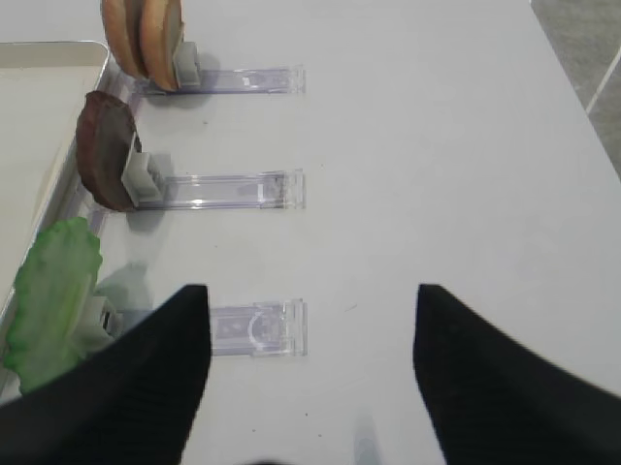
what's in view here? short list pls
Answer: toy bun halves, brown patty, green lettuce piece, clear plastic strips, cream tray, white table, dark gripper fingers
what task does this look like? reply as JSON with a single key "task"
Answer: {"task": "handling toy burger ingredients, possibly to assemble a burger"}
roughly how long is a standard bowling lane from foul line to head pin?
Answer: It's about 18.3 m, or 60 feet.
Work out how far the lettuce leaf seen at (54,295) is from the camera's viewpoint. Use mm. A rough figure will do.
Answer: 269
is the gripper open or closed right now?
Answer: The gripper is open, with a clear gap between its two fingers.
